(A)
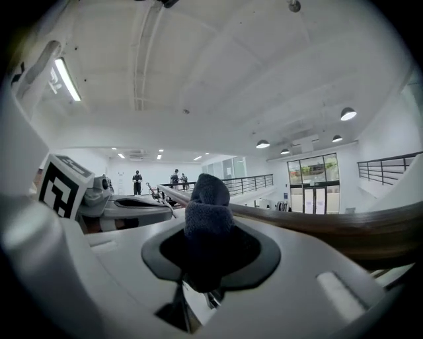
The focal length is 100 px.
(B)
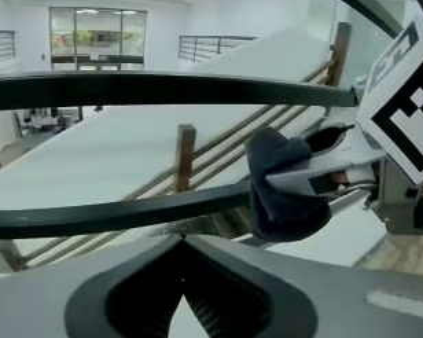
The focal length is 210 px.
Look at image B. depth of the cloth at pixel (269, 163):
0.22 m.
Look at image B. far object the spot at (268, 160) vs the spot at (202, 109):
The spot at (202, 109).
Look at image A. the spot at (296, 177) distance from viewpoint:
5.74 m.
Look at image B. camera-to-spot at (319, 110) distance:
2.56 m.
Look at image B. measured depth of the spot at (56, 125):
6.04 m.
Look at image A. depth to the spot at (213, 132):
3.91 m.
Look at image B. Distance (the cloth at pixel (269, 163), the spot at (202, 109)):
1.75 m.
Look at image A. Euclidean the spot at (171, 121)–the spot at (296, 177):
7.90 m.
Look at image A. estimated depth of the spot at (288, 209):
5.70 m.
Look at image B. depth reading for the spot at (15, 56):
4.30 m.
